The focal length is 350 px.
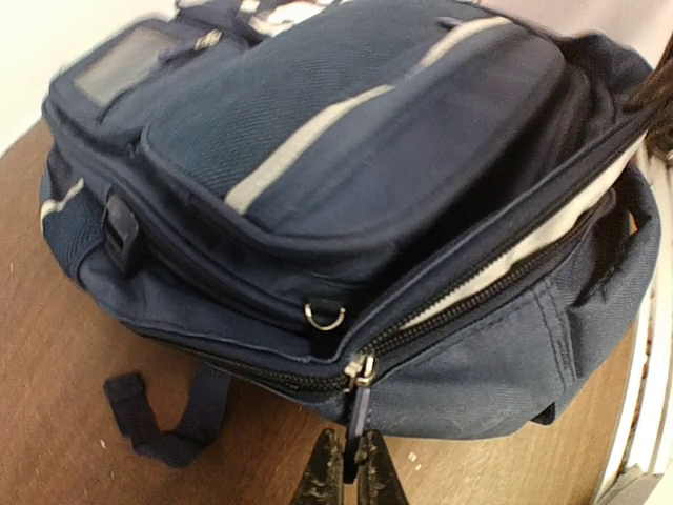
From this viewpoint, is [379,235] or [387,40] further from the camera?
[387,40]

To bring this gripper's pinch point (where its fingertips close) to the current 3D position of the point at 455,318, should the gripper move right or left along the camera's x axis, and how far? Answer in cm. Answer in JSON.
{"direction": "right", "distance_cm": 3.1}

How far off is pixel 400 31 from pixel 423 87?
0.067m

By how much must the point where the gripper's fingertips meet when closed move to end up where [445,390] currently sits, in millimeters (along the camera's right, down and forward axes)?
(31, -12, 13)

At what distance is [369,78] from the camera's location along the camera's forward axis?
13.5 centimetres

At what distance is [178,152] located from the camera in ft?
0.427

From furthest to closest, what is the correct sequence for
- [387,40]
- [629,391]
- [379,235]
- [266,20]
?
[266,20]
[629,391]
[387,40]
[379,235]

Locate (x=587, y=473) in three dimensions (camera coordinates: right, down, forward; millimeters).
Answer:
(152, 132, 159)

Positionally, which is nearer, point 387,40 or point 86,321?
point 387,40

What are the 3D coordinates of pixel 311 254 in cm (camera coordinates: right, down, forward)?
(-1.0, -0.3, 10.4)

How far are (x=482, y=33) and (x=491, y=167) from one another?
0.105m

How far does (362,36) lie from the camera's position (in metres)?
0.160

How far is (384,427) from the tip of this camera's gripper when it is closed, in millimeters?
18

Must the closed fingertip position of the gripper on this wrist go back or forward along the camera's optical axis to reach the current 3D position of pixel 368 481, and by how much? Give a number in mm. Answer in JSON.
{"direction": "back", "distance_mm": 25}

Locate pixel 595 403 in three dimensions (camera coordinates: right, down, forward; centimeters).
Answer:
(16.4, 9.2, 18.0)

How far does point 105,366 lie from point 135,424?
0.150ft

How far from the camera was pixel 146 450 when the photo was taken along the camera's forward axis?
6.69 inches

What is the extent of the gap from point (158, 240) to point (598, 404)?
0.888 ft

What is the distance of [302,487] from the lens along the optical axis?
0.213 ft

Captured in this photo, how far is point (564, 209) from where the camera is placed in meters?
0.094

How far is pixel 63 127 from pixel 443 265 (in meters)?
0.259

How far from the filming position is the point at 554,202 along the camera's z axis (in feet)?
0.300

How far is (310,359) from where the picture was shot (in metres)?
0.098

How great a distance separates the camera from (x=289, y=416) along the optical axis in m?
0.184

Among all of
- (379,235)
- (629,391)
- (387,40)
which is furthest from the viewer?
(629,391)

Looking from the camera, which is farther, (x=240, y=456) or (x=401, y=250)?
(x=240, y=456)

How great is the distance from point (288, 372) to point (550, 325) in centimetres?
8.5
